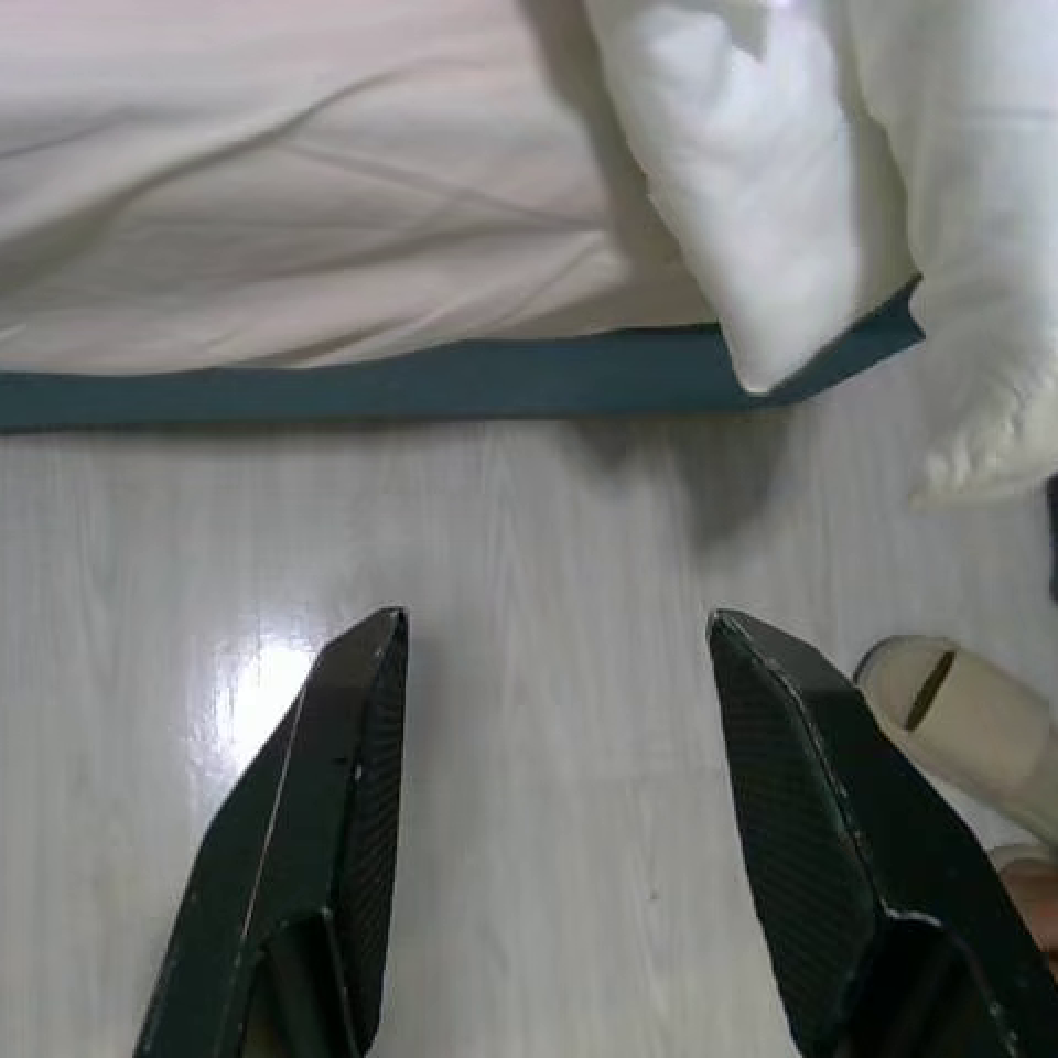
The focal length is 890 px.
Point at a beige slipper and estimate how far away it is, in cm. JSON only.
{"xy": [957, 715], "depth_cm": 77.5}
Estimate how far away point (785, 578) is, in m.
0.812
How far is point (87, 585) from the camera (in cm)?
68.4
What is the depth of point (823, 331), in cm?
40.1
